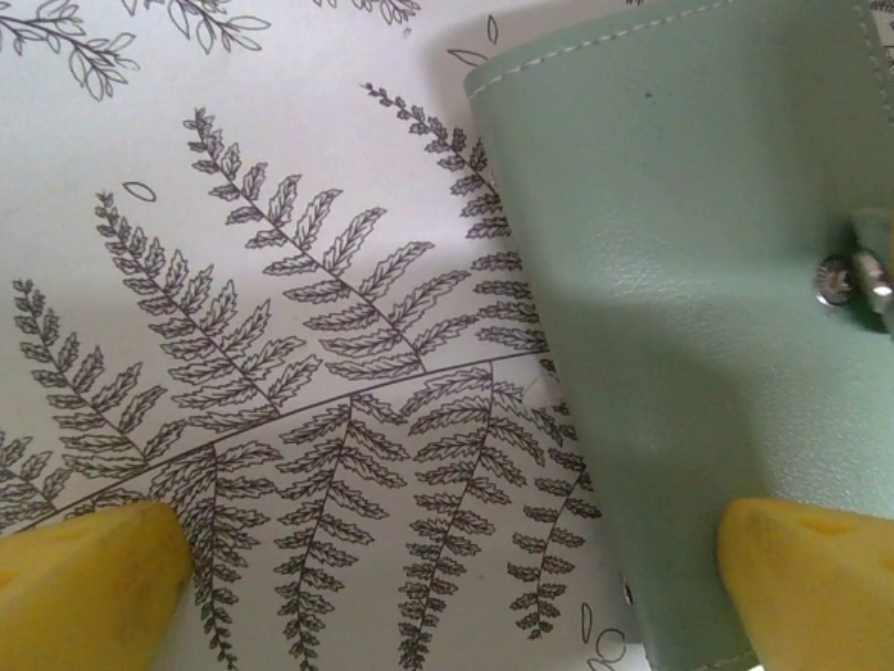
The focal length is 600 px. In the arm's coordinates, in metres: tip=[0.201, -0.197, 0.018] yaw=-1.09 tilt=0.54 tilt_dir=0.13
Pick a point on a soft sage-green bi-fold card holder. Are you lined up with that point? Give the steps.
Soft sage-green bi-fold card holder: at (688, 144)
Where the gripper would land: (459, 508)
Offset right in the picture ≈ 0.034 m
Offset up in the picture ≈ 0.058 m
Picture right, in the arm's axes = (cos(yaw), sin(yaw)) = (cos(-1.09), sin(-1.09)) = (0.462, -0.887)
Picture up, in the arm's axes = (-sin(yaw), cos(yaw)) = (0.887, 0.462)
Move = offset right · picture right + offset up · picture up = 0.034 · (0.462, -0.887) + 0.058 · (0.887, 0.462) = (0.067, -0.003) m
Goal = tip + move = (0.201, -0.197) + (0.067, -0.003) = (0.268, -0.200) m
Distance to move = √(0.067² + (-0.003)²) = 0.067 m
Lined up (within 0.02 m)? 0.067 ≥ 0.02, so no
